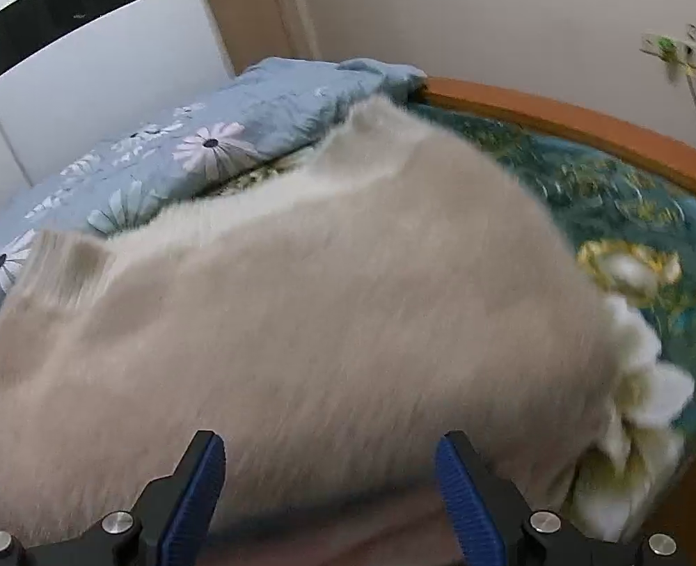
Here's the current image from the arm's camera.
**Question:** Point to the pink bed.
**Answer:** pink bed not visible

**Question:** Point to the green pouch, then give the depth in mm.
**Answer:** not in the image

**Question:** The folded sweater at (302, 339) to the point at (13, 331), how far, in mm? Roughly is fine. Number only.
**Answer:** 193

